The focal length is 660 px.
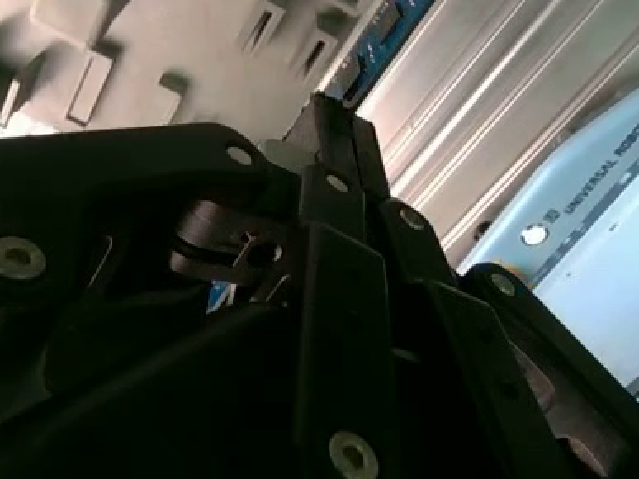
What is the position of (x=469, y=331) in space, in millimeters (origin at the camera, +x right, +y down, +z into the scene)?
(22, 13, 98)

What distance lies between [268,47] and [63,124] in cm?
15.1

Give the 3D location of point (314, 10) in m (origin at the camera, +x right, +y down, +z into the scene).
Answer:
(-0.003, -0.138, 0.385)

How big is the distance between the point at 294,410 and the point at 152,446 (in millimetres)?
15

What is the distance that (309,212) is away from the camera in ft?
0.363

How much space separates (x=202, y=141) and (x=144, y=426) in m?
0.056

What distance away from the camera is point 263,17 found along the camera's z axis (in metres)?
0.372

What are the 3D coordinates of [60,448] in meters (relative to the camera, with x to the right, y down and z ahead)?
(-0.024, 0.019, 0.061)

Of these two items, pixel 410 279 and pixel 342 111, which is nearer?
pixel 410 279

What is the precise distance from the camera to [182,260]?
0.109 meters

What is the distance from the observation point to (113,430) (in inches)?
2.56

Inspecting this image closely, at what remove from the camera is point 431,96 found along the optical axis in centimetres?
42.6

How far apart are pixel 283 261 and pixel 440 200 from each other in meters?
0.380

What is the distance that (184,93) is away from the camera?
41.5 cm

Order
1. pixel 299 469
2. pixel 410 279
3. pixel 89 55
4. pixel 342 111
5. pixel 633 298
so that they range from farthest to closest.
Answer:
pixel 633 298 > pixel 89 55 > pixel 342 111 > pixel 410 279 > pixel 299 469

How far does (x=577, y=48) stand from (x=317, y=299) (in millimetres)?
380

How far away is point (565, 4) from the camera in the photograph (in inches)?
15.36

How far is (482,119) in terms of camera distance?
1.432 feet

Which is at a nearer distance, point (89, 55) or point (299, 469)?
point (299, 469)

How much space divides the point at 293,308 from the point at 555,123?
392 mm

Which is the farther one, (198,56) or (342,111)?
(198,56)

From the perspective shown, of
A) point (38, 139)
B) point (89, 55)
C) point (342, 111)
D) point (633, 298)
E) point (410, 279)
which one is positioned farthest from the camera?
point (633, 298)

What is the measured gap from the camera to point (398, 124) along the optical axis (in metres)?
0.438
